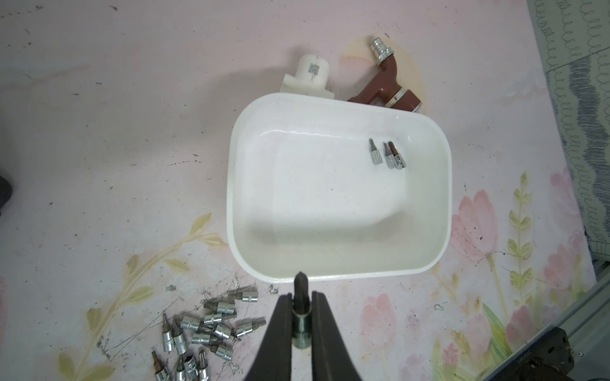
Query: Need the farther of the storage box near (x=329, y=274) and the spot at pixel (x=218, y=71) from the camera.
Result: The spot at pixel (x=218, y=71) lies farther out.
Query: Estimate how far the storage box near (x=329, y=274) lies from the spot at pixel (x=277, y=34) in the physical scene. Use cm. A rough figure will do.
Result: Estimated: 27 cm.
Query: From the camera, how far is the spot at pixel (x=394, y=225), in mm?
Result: Approximately 297 mm.
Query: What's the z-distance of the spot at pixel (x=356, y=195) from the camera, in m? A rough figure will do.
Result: 0.28 m from the camera.
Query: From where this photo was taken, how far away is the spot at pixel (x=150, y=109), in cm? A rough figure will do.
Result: The camera is 23 cm from the spot at pixel (x=150, y=109).
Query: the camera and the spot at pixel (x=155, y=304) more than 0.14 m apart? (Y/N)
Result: Y
